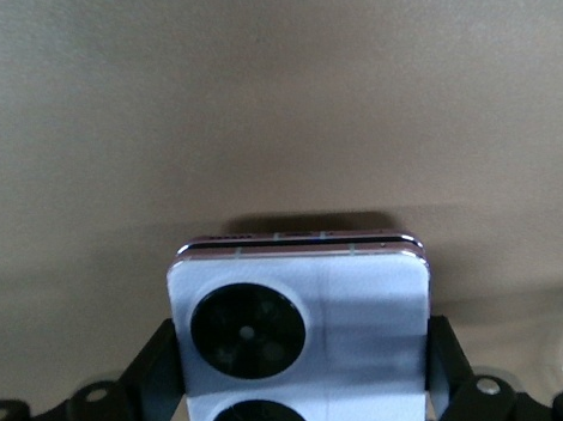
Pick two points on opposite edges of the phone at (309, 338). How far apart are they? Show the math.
Actual size ~ 7.4 cm
Opposite edges: (177, 338), (425, 338)
Apparent size = 425 - 177 = 248 px
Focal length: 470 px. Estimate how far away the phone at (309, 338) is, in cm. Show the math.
Depth = focal length * actual size / apparent size = 470 * 7.4 / 248 = 14.0 cm
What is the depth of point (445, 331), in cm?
13.9
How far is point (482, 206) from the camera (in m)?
0.155
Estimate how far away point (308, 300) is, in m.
0.134
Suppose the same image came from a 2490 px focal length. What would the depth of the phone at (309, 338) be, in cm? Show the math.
Depth = focal length * actual size / apparent size = 2490 * 7.4 / 248 = 74.3 cm
